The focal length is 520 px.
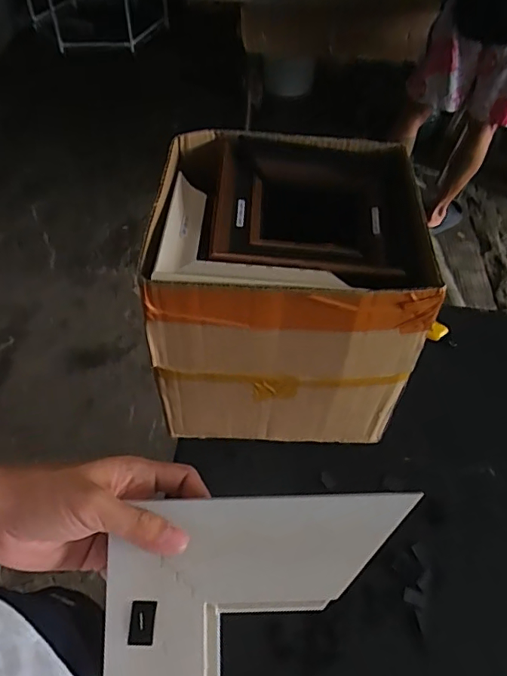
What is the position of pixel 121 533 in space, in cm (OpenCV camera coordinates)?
(-7.8, 11.6, 31.0)

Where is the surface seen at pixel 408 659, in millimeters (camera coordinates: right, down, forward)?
(163, 339, 550)

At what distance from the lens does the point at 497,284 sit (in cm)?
192.6

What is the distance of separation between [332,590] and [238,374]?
0.907 ft

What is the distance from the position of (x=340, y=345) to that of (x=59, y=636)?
0.399 metres

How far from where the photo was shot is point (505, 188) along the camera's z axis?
2177 millimetres

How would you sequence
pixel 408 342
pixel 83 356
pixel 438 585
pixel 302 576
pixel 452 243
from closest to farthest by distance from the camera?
pixel 302 576 < pixel 408 342 < pixel 438 585 < pixel 83 356 < pixel 452 243

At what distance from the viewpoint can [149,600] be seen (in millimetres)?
321

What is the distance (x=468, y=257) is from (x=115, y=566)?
207.2 centimetres

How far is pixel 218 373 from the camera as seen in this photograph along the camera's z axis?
0.563 m

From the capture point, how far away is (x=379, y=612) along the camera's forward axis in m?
0.576

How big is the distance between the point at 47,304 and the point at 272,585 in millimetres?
1630

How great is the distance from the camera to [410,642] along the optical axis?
559mm

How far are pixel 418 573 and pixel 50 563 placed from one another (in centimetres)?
42.5

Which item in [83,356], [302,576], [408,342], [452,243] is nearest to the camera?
[302,576]

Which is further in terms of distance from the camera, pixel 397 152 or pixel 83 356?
pixel 83 356

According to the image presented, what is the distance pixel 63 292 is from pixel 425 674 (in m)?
1.599

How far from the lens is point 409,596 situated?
58.1 centimetres

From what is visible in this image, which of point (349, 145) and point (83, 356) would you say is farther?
point (83, 356)

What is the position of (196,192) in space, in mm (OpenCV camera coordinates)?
(-64, -162, 583)

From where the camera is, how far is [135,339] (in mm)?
1673

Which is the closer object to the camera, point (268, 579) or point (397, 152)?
point (268, 579)

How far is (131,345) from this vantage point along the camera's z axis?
5.464 feet
